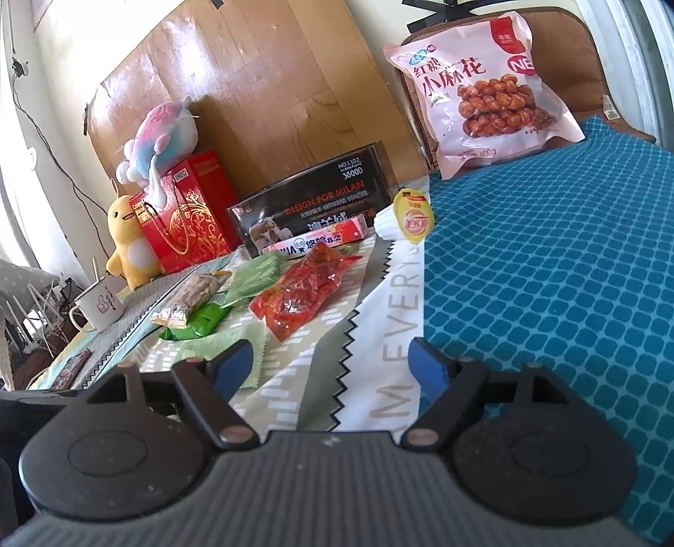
Q: How far apart, point to point, are the yellow-lidded jelly cup seen at (411, 217) and point (182, 61), in inches?
A: Roughly 22.8 in
Q: Say the depth of point (279, 509). [inches]
A: Roughly 1.5 in
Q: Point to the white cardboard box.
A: I don't see the white cardboard box anywhere in the frame.
Q: Can the camera see the red packet right now?
A: Yes
